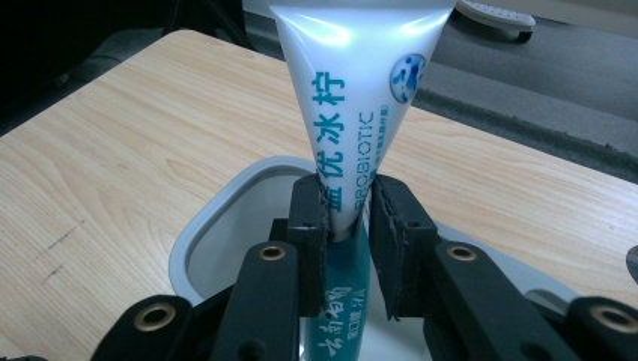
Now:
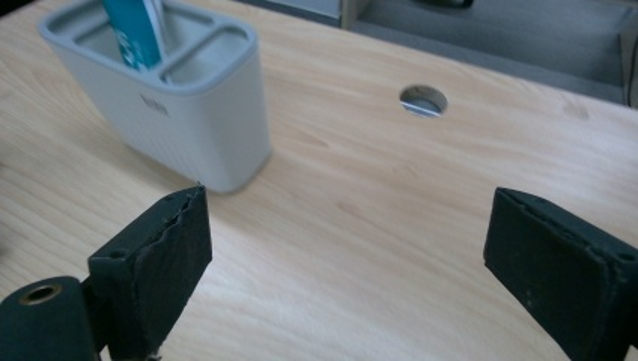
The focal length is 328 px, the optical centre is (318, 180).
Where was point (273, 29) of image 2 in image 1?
[407, 131]
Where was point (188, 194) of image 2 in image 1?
on the gripper
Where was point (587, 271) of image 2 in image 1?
on the gripper
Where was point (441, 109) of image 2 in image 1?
out of view
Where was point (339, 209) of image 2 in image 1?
out of view
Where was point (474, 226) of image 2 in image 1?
out of view
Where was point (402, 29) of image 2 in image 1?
[454, 65]
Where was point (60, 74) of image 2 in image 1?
[136, 198]
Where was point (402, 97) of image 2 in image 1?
[629, 265]
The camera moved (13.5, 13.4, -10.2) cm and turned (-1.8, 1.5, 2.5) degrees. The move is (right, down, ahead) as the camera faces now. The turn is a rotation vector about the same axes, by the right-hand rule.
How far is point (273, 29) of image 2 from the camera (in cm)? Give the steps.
Same point in image 1: (407, 131)
Lens distortion: small
Corrected for the turn = (407, 131) rotated by (1.8, -1.5, -2.5) degrees = (396, 117)
Parallax in x = 396 - 273 = 123 px
Pixels from centre = 396 - 318 = 78 px
Depth = (focal length * move right - pixels from centre * move ahead) / parallax = (328 * 13.5 - 78 * (-10.2)) / 123 = (4428 - (-795.6)) / 123 = 5223.6 / 123 = 42.5 cm
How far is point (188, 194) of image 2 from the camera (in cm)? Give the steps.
Same point in image 1: it moves with the camera, so can't triangulate
Depth ≈ 8.6 cm
